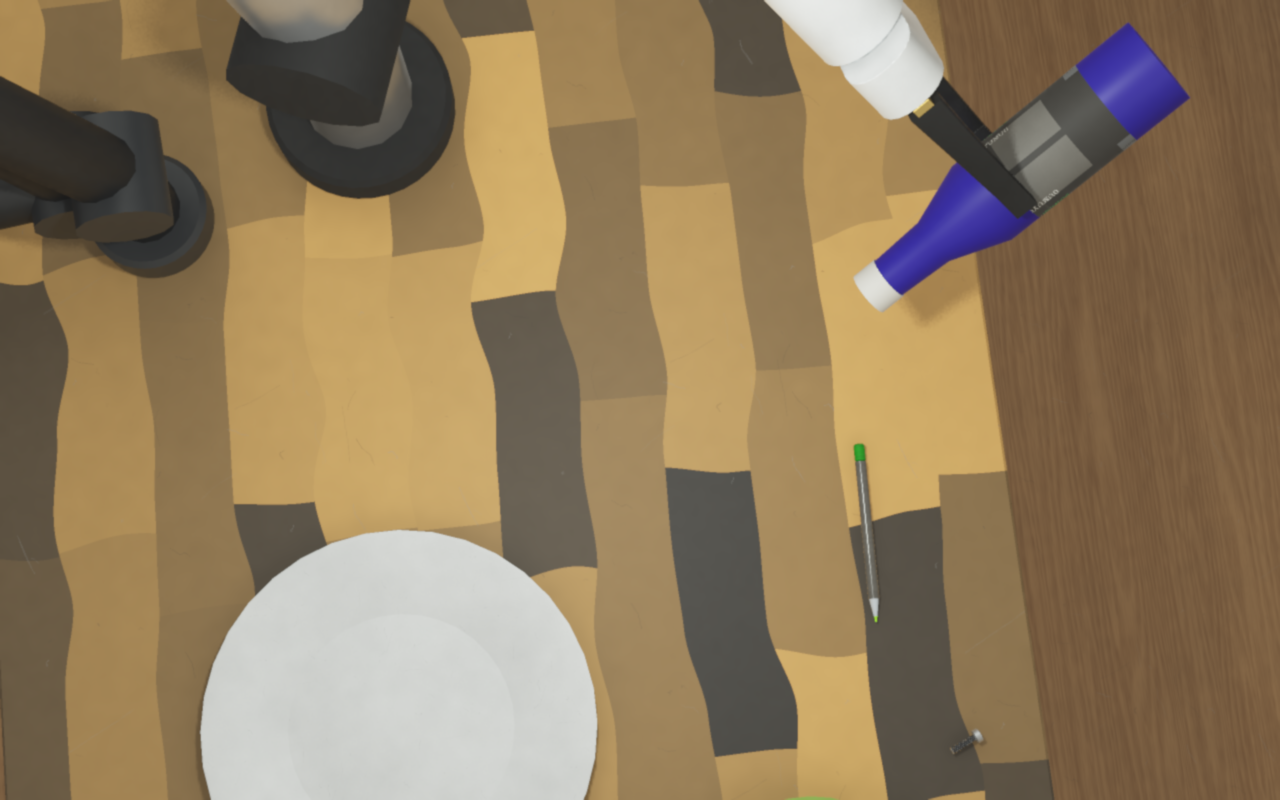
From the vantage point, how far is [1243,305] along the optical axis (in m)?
2.18

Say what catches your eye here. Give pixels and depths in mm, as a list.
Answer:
- bottle [1037, 159]: 1229 mm

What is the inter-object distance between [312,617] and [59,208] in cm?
31.7

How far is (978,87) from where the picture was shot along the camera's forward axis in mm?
2228

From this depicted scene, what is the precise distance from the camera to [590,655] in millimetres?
1360

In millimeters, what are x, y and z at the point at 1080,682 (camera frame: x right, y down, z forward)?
(463, 297, 2110)

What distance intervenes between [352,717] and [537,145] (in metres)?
0.42

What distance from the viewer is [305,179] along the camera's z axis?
1416 millimetres

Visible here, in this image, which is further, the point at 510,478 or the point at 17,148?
the point at 510,478

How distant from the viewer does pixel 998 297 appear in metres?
2.19

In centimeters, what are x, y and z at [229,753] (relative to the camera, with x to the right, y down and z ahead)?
(-27.3, 23.5, 133.4)

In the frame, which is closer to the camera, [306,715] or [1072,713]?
[306,715]

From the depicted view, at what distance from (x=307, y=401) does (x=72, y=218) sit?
0.656ft

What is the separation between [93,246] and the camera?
141.1 centimetres

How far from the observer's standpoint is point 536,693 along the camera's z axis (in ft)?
4.42

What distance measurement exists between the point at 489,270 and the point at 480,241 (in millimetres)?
22

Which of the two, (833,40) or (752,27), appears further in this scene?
(752,27)

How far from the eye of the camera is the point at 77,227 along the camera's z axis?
4.211ft
